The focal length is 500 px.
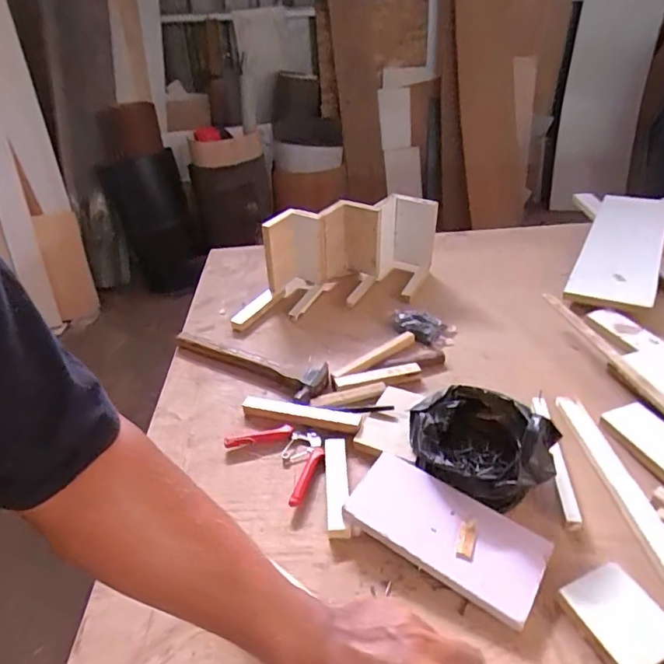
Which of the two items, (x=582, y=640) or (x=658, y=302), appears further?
(x=658, y=302)

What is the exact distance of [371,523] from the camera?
578 mm

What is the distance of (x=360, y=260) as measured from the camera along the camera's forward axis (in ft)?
3.38

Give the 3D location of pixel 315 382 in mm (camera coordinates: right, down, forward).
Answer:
(-26, 79, 774)

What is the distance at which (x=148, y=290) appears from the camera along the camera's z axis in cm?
226.6

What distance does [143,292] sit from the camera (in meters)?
2.27

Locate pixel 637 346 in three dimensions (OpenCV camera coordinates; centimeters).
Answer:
(48.2, 2.3, 78.7)

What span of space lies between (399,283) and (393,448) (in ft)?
1.42

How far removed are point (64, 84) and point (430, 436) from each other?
2.51m

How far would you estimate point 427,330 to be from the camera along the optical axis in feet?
2.85

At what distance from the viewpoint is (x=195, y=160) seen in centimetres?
220.6

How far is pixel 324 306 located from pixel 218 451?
1.245 feet

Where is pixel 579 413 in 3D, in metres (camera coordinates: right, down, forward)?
(0.344, 0.113, 0.693)

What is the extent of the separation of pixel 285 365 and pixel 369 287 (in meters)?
0.31

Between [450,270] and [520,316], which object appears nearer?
[520,316]

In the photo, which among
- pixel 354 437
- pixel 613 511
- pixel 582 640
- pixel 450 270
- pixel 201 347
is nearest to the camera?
pixel 582 640

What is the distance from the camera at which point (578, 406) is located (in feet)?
2.31

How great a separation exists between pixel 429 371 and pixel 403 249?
1.235ft

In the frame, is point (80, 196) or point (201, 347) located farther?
point (80, 196)

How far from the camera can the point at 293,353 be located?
0.87 meters

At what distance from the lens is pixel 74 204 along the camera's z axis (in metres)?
2.17

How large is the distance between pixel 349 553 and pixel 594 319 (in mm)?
595

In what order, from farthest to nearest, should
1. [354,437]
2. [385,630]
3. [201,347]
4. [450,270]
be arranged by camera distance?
[450,270] → [201,347] → [354,437] → [385,630]
